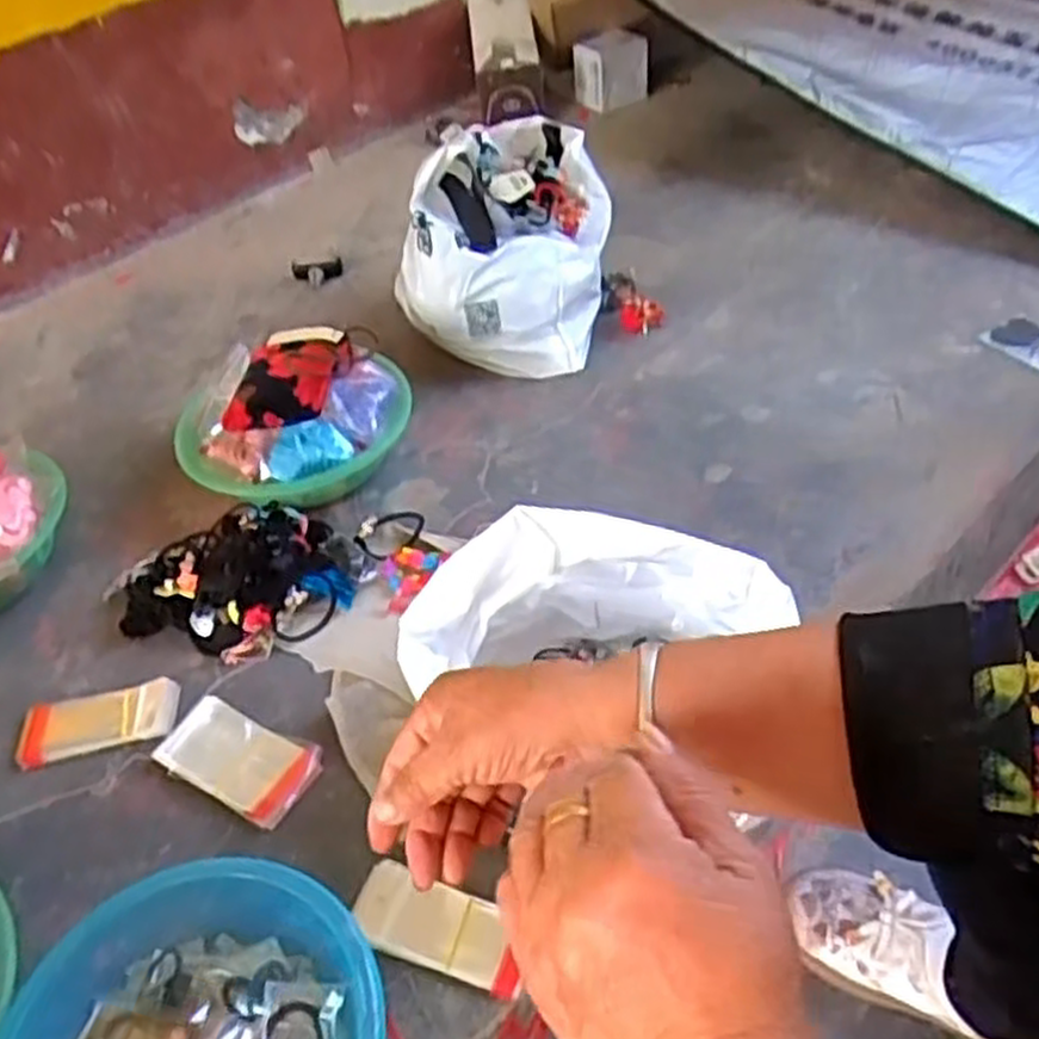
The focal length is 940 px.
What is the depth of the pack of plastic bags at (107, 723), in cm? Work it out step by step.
Opposite edges: (17, 741), (180, 700)
Real size: about 14.0 cm
Apparent size = sqrt((180 - 17)^2 + (741 - 700)^2) = 168 px
Distance = focal length * real size / apparent size = 940 * 14.0 / 168 = 78.3 cm
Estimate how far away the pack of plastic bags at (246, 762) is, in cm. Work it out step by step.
Opposite edges: (177, 725), (300, 799)
Real size: about 11.3 cm
Apparent size = sqrt((300 - 177)^2 + (799 - 725)^2) = 144 px
Distance = focal length * real size / apparent size = 940 * 11.3 / 144 = 73.8 cm
